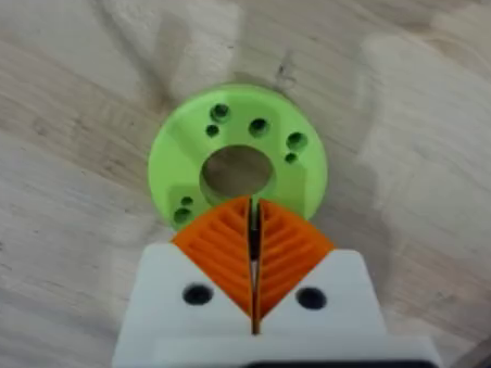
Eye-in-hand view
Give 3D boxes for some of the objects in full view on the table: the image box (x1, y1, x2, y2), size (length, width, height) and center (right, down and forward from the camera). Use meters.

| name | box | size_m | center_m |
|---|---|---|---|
| green round plastic disc | [148, 85, 327, 229] | [0.087, 0.070, 0.020] | [-0.004, -0.016, 0.202] |

